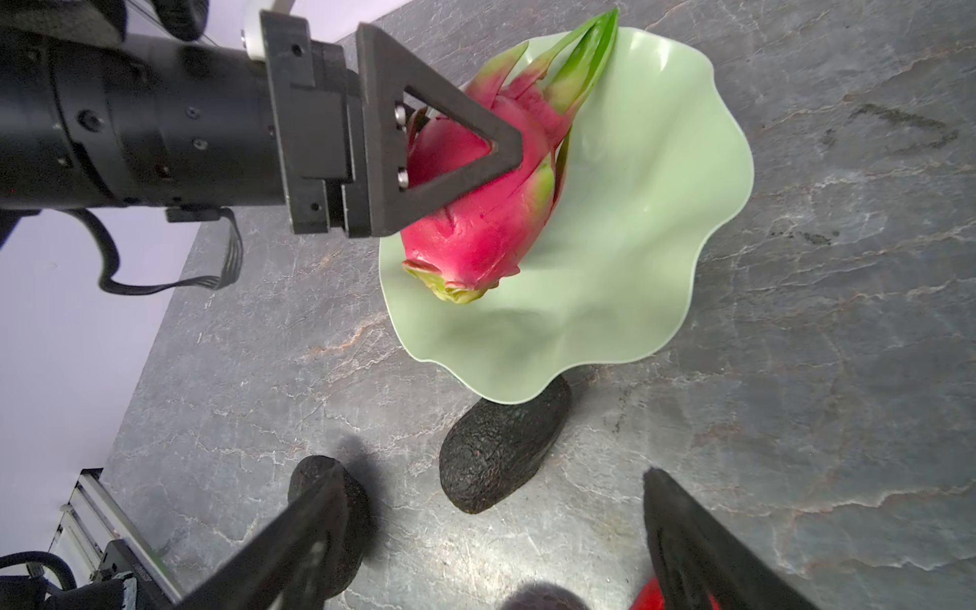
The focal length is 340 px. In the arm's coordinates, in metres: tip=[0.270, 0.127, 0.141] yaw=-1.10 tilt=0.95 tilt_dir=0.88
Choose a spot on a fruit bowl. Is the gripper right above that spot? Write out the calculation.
Fruit bowl: pixel (633, 238)
Spot straight below the gripper: (596, 460)
Offset right in the image ≈ 0.041 m
Offset up in the image ≈ 0.124 m
Image right, in the arm's axes = (cos(yaw), sin(yaw)) = (cos(-1.10), sin(-1.10)) = (0.454, -0.891)
Image up, in the arm's axes = (-sin(yaw), cos(yaw)) = (0.891, 0.454)
Move = offset right · image right + offset up · image up = 0.041 · (0.454, -0.891) + 0.124 · (0.891, 0.454) = (0.129, 0.020) m
Target = tip + move = (0.270, 0.127) + (0.129, 0.020) = (0.399, 0.147) m
Distance to move = √(0.129² + 0.020²) = 0.131 m
Lined up (within 0.02 m)? 0.131 ≥ 0.02, so no
